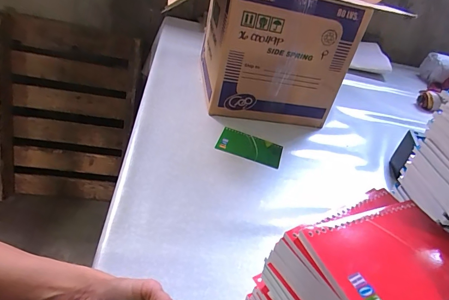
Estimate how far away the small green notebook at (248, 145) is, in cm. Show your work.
Edges: (219, 137), (280, 158)
Physical size ≈ 13.3 cm
Apparent size = sqrt((280 - 219)^2 + (158 - 137)^2) = 65 px
Focal length ≈ 330 px
Depth = focal length * physical size / apparent size = 330 * 13.3 / 65 = 67.5 cm
